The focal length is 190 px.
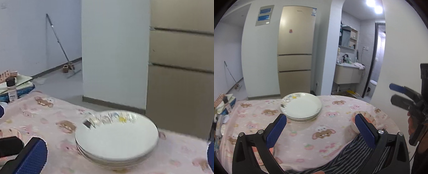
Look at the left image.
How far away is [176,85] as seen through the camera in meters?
1.264

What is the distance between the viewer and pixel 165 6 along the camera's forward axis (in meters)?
1.124

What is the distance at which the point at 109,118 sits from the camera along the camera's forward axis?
54.9 centimetres

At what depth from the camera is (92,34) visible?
2065mm

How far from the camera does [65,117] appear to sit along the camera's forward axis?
62.0 centimetres

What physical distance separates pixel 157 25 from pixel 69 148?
1017mm

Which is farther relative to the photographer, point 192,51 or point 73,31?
point 73,31

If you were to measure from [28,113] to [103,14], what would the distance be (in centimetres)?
156.5

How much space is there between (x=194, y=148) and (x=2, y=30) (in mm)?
2838

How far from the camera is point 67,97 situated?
2519mm

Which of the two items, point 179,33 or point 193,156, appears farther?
point 179,33

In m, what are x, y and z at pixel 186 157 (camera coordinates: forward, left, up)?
(0.429, -0.197, -0.178)

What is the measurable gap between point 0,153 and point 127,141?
382 millimetres

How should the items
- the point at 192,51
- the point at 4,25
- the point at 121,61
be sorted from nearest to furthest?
1. the point at 192,51
2. the point at 121,61
3. the point at 4,25

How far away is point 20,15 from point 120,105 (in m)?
2.074

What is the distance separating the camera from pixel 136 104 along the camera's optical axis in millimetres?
2103

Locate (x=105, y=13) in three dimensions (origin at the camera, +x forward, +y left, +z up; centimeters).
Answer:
(190.5, 2.7, 77.0)

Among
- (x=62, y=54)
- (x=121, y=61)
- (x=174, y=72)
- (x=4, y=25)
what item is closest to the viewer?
(x=174, y=72)

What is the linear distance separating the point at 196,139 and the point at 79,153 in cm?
32.7

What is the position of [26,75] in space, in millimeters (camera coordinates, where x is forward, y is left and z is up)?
(3016, 1367, 190)

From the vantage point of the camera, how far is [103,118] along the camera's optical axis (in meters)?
0.545

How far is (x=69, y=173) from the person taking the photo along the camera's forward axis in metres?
0.391

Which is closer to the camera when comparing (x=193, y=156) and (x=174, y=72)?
(x=193, y=156)
